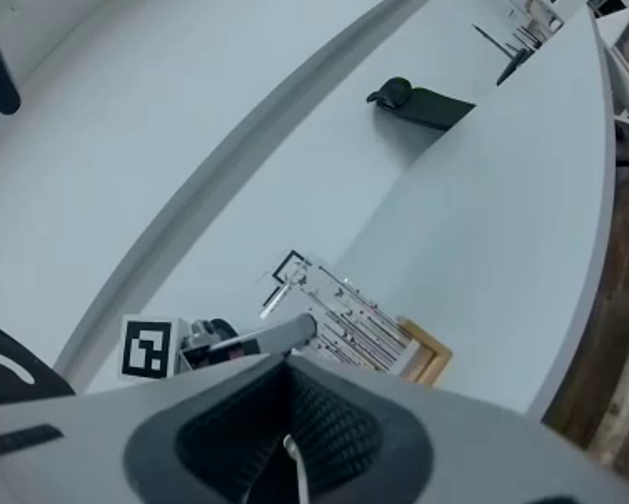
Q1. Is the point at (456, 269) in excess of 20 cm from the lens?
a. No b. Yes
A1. b.

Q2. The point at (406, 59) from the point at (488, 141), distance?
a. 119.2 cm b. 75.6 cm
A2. a.

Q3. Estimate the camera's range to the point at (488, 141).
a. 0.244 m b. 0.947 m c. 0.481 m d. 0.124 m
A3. c.

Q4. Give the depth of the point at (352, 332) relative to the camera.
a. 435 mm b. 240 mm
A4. b.

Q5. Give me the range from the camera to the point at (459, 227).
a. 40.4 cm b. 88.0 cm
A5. a.

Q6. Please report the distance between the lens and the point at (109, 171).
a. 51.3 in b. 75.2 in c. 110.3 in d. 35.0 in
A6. d.

